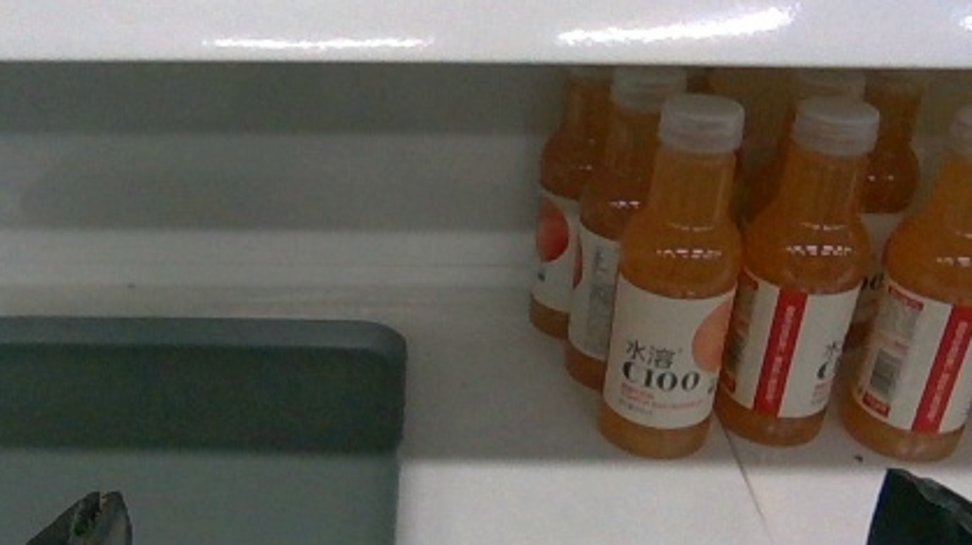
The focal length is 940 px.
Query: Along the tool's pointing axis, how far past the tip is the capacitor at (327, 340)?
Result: not found
Query: What distance is the juice bottles at (745, 291) from the robot's fingertips?
Result: about 0.440 m
